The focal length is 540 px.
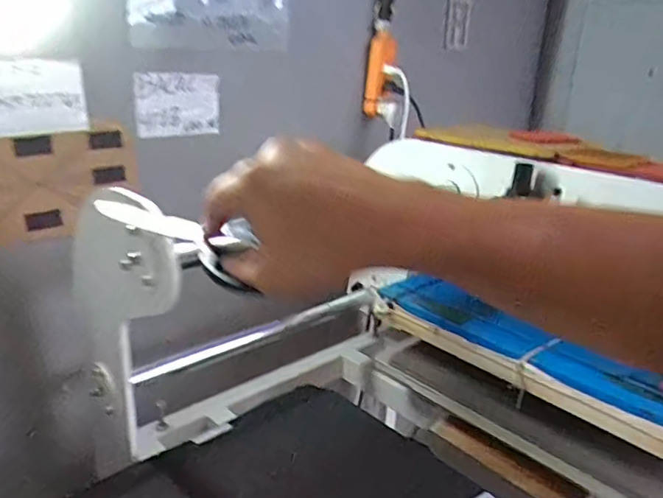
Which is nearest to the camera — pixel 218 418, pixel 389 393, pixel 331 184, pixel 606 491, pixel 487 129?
pixel 331 184

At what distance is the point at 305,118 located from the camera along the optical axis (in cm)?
117.1

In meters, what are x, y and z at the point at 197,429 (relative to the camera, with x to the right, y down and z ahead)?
(-0.250, 0.336, 1.003)

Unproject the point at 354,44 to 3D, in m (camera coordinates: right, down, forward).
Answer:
(0.051, -0.453, 1.196)

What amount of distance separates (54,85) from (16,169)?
0.136 meters

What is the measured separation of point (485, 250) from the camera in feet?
0.943

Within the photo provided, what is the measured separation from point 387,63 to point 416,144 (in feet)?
0.905

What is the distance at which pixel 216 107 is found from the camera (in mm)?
1001

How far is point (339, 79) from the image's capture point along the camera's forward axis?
1.192 m

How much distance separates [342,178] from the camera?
0.294m

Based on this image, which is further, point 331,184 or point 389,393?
point 389,393

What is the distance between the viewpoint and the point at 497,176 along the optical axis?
0.945 meters

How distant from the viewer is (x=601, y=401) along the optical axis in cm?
71.8

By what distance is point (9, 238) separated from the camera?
81.4 cm

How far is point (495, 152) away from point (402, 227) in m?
0.680

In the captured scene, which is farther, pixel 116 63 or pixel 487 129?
pixel 487 129

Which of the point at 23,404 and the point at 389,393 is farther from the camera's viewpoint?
the point at 389,393

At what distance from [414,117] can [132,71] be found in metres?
0.628

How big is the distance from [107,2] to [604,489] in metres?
1.005

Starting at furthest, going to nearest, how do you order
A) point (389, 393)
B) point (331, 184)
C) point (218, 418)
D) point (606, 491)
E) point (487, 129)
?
point (389, 393) → point (218, 418) → point (487, 129) → point (606, 491) → point (331, 184)

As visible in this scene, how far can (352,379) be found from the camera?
49.89 inches

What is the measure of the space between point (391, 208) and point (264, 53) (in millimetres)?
879

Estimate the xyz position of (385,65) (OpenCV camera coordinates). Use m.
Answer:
(0.123, -0.417, 1.225)
